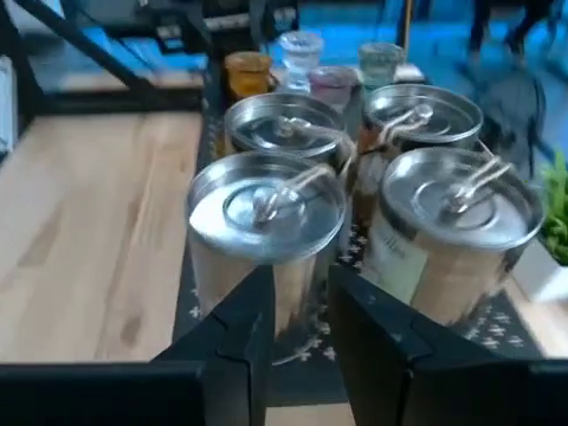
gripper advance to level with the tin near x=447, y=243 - 0.056 meters
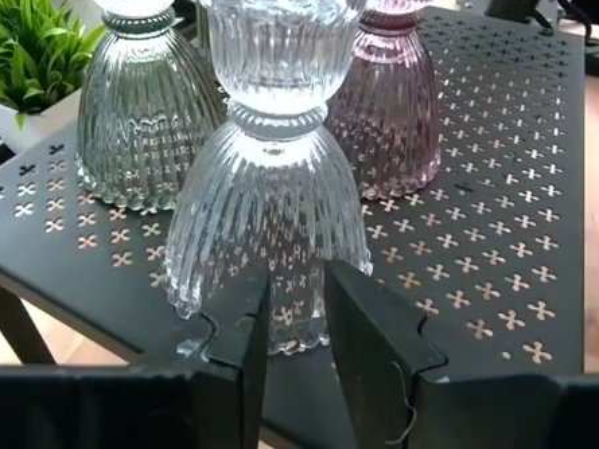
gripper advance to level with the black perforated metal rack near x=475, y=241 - 0.047 meters
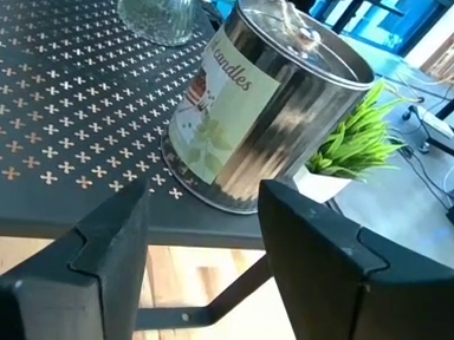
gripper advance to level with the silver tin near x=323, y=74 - 0.057 meters
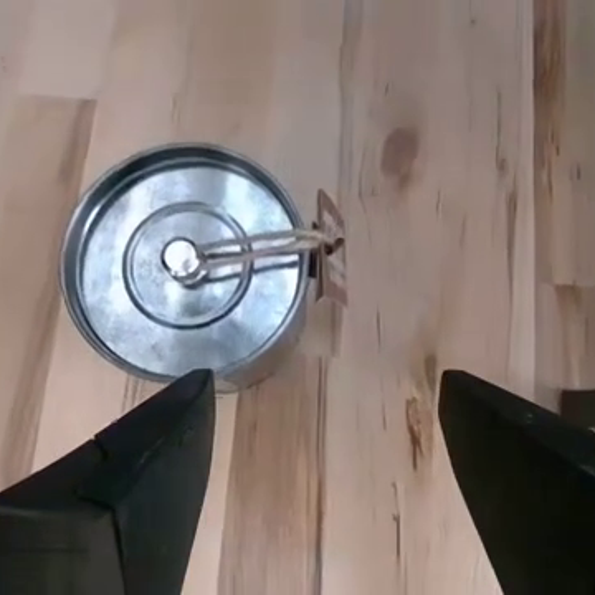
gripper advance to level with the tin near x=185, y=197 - 0.073 meters
